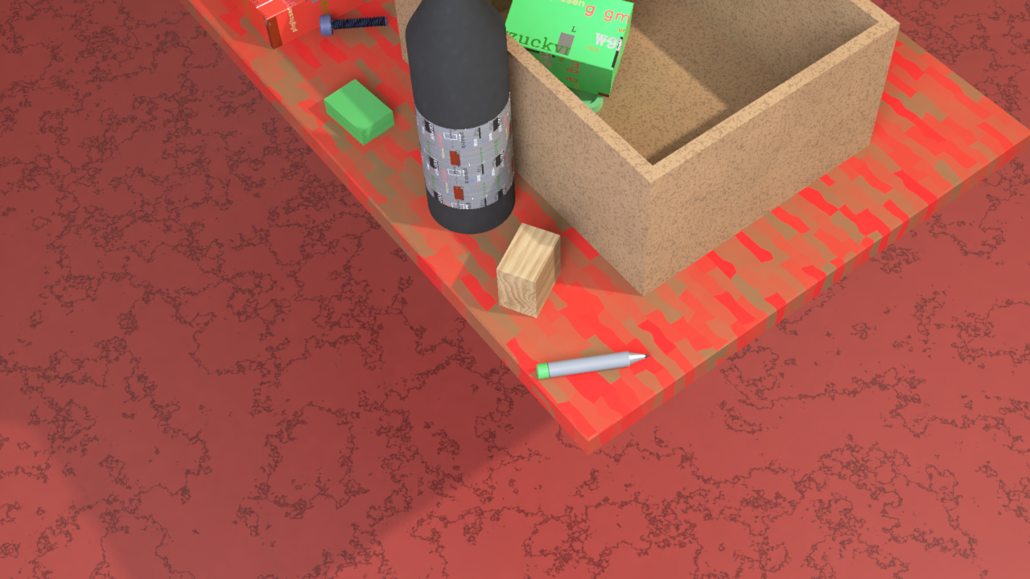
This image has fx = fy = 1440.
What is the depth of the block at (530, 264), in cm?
135.6
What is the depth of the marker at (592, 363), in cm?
132.5
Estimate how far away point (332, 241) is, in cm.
221.4
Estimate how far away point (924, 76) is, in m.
1.512
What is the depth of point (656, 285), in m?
1.366
